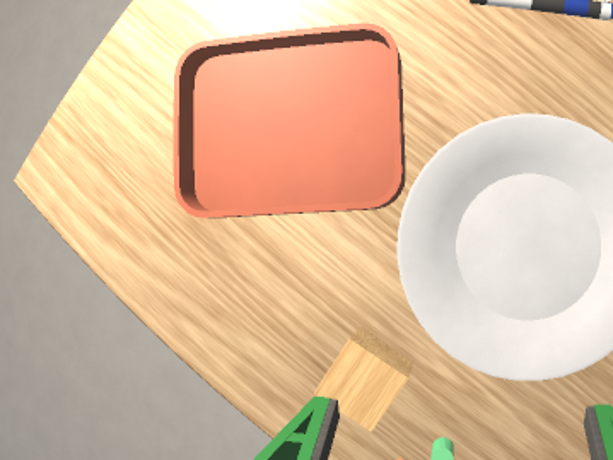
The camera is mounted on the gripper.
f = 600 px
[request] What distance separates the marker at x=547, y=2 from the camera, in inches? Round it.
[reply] 15 inches
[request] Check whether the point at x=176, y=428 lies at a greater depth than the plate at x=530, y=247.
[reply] yep
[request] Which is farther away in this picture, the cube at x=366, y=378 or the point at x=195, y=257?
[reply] the point at x=195, y=257
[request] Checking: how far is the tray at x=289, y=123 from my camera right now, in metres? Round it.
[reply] 0.44 metres
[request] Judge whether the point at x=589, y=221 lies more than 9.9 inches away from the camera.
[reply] yep
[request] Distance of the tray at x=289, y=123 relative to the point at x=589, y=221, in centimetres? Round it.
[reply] 23 centimetres
